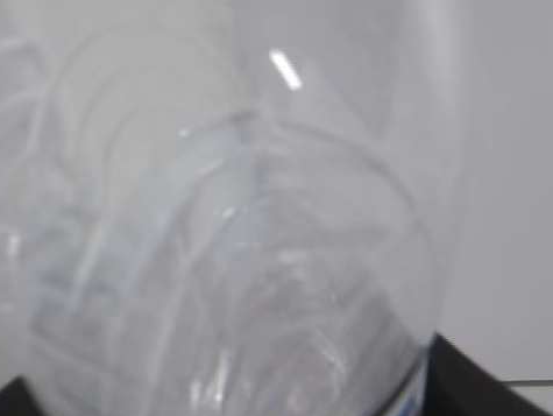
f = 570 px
Operator: For this image, determine the depth of the spot at pixel x=497, y=317. [centimetres] Round it. Just the number.
Robot: 33
Operator: From the camera, how far is the spot at pixel x=490, y=281 in centimetres? Round it. Just the number.
Robot: 33
Operator: distance camera the spot at pixel x=538, y=77
[centimetres] Round it. Just the number.
Robot: 33
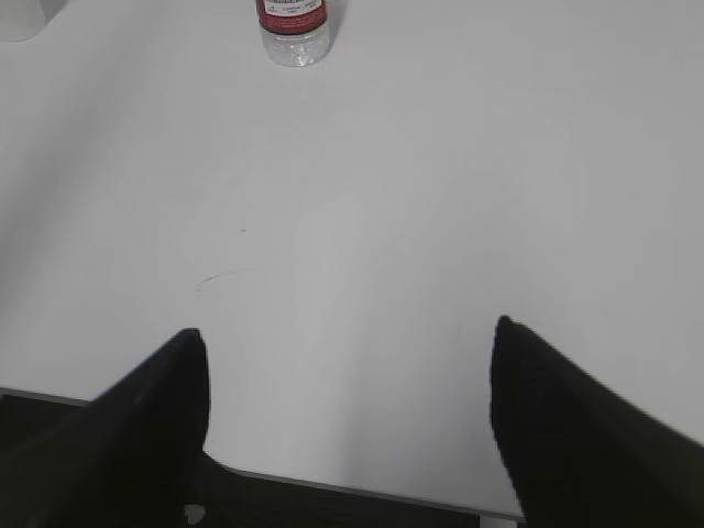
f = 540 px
Operator: For this image, determine the depth of the spot at pixel x=158, y=244. [centimetres] Round it. Just the number.
Robot: 39
Operator: From the camera, how far is the spot at pixel x=18, y=216 in centimetres? Round it. Just the number.
Robot: 41
Operator: distance camera the spot at pixel x=407, y=284
[centimetres] Round it. Just the number.
Robot: 37
